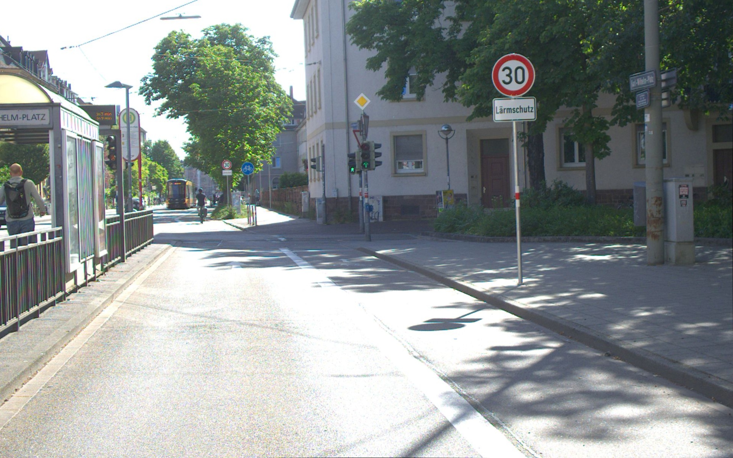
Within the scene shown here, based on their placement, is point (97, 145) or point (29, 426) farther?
point (97, 145)

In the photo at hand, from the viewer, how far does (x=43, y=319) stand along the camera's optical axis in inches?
572

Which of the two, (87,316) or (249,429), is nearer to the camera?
(249,429)

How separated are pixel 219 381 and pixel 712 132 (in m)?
40.1

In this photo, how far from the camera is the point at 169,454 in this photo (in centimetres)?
752

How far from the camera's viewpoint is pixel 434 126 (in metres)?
52.5

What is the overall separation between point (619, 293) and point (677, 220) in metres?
4.58

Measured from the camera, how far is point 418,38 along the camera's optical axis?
4780 centimetres

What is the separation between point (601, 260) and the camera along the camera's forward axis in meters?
21.8

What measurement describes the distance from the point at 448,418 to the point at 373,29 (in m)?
40.2

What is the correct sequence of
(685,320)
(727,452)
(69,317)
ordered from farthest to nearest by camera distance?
(69,317), (685,320), (727,452)

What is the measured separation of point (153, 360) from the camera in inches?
457

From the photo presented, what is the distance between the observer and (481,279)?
63.5 ft

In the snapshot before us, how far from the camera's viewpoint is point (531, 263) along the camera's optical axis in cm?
2217

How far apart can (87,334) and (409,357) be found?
154 inches

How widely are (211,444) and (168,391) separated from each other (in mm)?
2360

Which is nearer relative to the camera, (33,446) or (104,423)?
(33,446)

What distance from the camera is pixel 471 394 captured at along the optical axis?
9461mm

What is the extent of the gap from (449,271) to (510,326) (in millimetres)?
7913

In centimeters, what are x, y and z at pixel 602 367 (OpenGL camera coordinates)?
(197, -118, -1082)

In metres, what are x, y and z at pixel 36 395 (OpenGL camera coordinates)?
(-2.40, -1.25, -9.61)

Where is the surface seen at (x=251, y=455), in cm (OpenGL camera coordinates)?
(-63, -129, -736)

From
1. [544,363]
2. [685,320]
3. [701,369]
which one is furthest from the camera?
[685,320]
